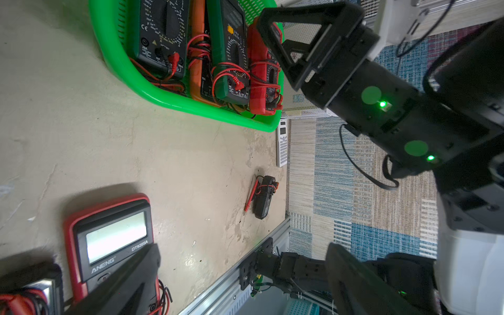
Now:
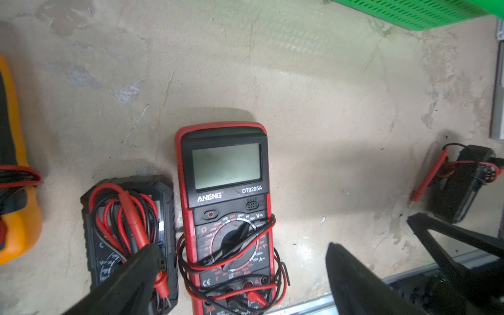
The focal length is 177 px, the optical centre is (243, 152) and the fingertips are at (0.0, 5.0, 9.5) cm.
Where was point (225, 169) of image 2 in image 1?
[116, 239]
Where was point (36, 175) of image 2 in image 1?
out of view
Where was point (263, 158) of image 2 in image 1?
[147, 220]
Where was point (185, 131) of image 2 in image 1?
[77, 220]
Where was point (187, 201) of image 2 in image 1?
[80, 277]
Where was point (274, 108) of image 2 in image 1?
[154, 176]
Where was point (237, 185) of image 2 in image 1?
[127, 247]
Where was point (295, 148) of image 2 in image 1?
[171, 200]
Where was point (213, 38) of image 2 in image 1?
[98, 133]
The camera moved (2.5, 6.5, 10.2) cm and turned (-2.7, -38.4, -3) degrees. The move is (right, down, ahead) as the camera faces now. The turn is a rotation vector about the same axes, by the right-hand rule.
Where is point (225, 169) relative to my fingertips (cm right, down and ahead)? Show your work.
In image 1: (116, 239)
Lens distortion: small, but non-square pixels can throw off triangulation
Depth: about 15.6 cm
Right of the camera = (x - centre x) * depth / focal length = (225 - 243) * 15.6 / 177 = -1.6 cm
Down from the camera = (y - centre y) * depth / focal length = (169 - 152) * 15.6 / 177 = 1.5 cm
Offset = (right, down, depth) - fingertips = (-1.6, 1.5, 15.6) - (0.0, 5.0, 9.5) = (-1.6, -3.5, 6.1) cm
If I closed now, would that point be between the fingertips? no
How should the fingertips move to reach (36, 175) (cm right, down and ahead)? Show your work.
In image 1: out of view, so can't triangulate
Depth: about 13.1 cm
Right of the camera: about -15.5 cm
Down from the camera: about 1.6 cm
Offset = (right, down, depth) - fingertips = (-15.5, 1.6, 13.1) - (0.0, 5.0, 9.5) = (-15.5, -3.4, 3.6) cm
If I closed now, would that point be between the fingertips? no
